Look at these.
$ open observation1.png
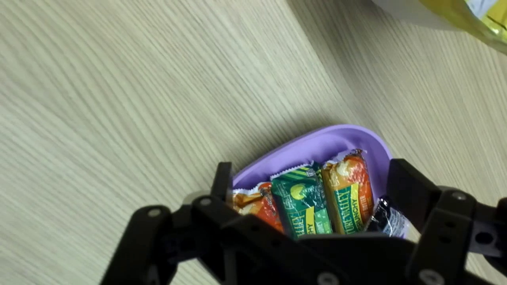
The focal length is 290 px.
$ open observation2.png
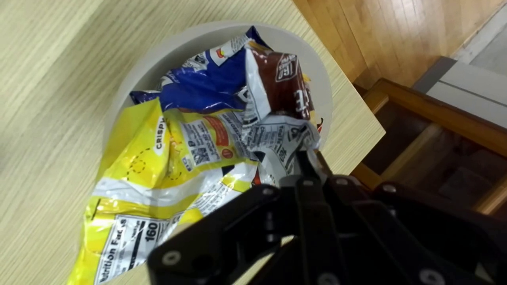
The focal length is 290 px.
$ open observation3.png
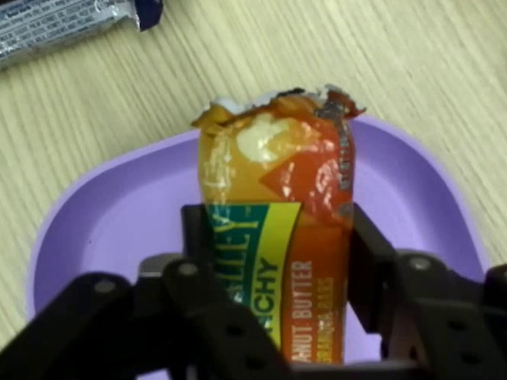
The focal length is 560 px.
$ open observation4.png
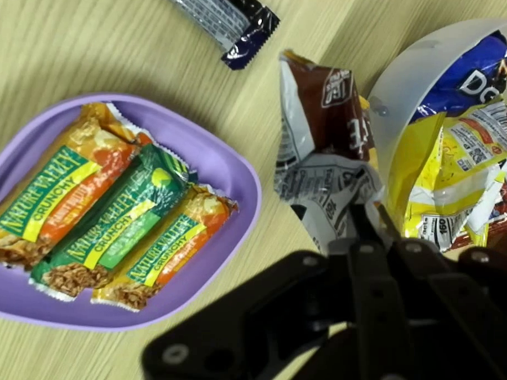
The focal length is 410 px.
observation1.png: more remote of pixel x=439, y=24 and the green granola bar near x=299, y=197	the green granola bar near x=299, y=197
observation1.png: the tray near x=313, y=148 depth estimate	10.9 in
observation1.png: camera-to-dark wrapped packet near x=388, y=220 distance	11.3 in
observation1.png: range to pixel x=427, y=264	2.9 in
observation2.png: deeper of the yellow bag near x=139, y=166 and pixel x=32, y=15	pixel x=32, y=15
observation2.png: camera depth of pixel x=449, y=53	66.9 in
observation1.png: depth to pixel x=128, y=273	3.2 in
